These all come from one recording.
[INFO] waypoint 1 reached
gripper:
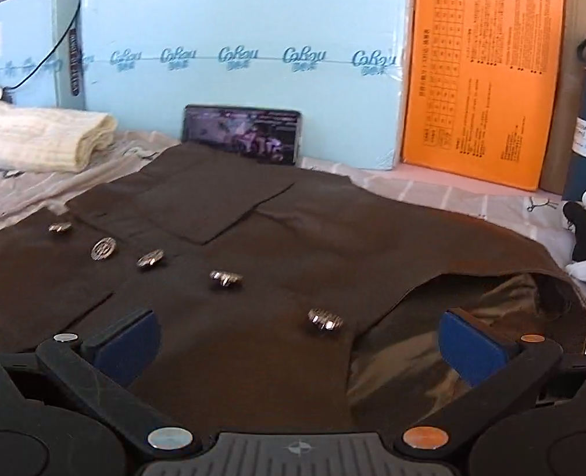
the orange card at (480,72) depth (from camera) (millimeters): 487
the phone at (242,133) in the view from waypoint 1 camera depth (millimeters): 551
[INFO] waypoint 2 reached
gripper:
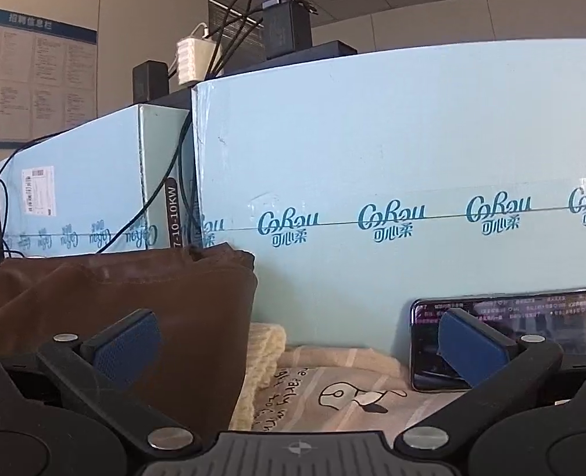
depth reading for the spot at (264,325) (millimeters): 324
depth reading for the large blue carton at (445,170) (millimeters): 322
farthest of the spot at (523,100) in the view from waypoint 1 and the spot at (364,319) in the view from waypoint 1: spot at (523,100) in the view from waypoint 1
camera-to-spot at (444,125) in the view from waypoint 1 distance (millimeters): 541
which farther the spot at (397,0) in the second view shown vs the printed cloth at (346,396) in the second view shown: spot at (397,0) in the second view shown
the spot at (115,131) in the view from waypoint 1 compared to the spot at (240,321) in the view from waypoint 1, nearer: spot at (240,321) in the view from waypoint 1
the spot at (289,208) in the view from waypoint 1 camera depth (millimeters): 376
